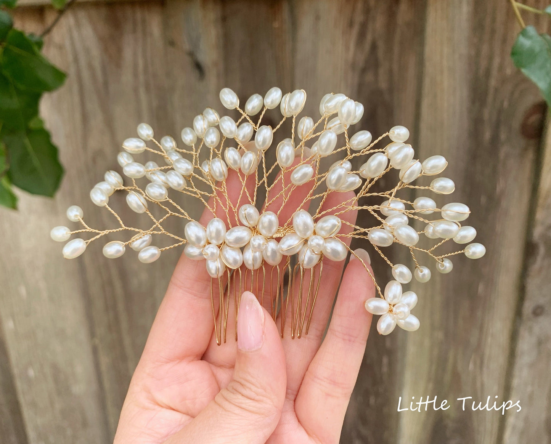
What depth would a depth sensor at the camera report for the pearl bridal hair comb at pixel (278, 226)?
Answer: 7.3in
Okay, and how long is the pearl bridal hair comb at pixel (278, 226)?
Answer: 5.8in
